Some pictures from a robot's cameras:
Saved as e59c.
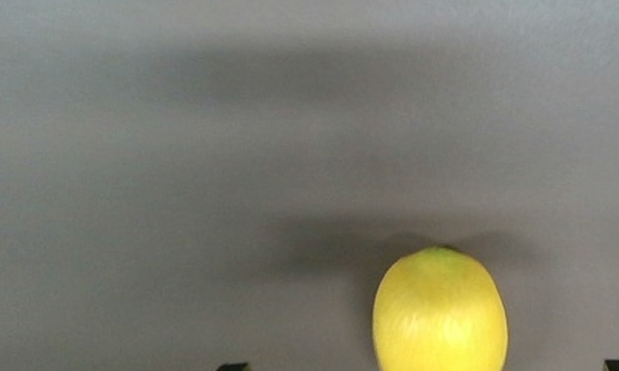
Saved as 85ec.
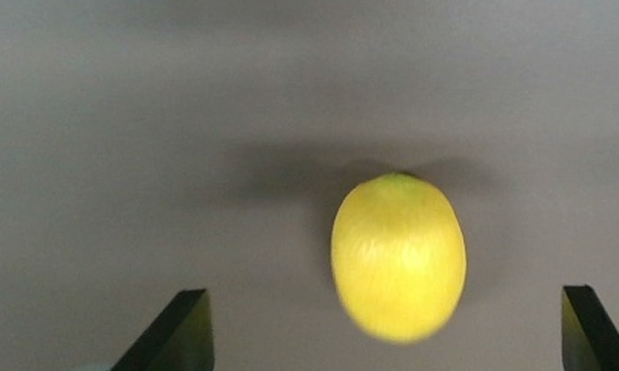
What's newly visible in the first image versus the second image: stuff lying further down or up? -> up
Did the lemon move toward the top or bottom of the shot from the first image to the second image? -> top
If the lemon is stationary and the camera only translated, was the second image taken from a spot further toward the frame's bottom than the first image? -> yes
